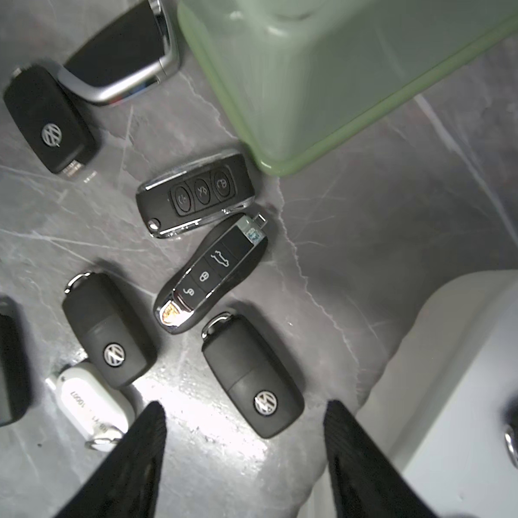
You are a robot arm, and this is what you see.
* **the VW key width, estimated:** 1.4 inches
